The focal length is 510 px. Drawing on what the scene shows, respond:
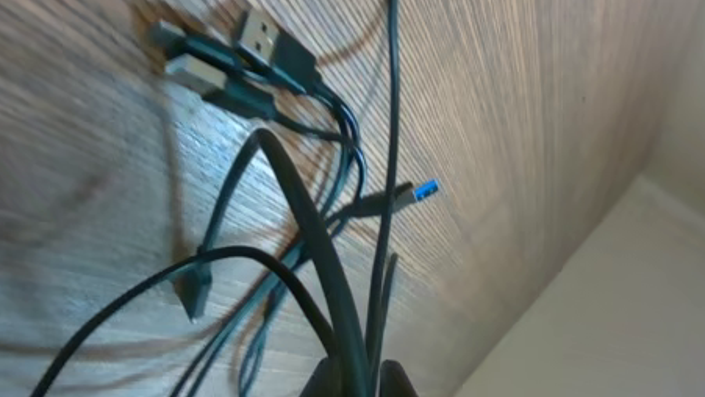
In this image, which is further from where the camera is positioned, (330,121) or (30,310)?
(330,121)

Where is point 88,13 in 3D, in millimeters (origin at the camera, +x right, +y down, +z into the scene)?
(-61, -43, 118)

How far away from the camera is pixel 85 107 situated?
13.1 centimetres

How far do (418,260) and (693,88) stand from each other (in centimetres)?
48.8

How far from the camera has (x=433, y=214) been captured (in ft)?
1.09

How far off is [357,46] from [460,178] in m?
0.16

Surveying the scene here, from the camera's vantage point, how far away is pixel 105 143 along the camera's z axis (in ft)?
0.46

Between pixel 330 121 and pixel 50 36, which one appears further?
pixel 330 121

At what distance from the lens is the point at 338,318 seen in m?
0.09

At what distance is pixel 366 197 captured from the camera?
25.3cm

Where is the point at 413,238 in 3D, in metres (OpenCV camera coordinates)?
(0.040, 0.026, 0.333)

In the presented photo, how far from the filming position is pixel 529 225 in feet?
1.75

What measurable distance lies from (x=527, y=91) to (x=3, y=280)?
0.954ft

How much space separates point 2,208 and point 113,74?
0.04 meters

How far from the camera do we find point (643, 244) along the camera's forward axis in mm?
864

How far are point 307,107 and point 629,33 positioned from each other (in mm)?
325

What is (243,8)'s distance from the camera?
5.75 inches

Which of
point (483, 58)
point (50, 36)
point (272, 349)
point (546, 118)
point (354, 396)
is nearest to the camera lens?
point (354, 396)

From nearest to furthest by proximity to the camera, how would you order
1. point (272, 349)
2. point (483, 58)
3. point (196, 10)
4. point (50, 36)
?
point (50, 36)
point (196, 10)
point (483, 58)
point (272, 349)

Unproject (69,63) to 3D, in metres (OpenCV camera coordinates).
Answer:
(-0.068, -0.032, 0.122)

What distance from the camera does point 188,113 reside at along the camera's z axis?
15.4cm

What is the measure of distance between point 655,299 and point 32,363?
91.5cm

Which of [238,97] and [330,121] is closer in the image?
[238,97]
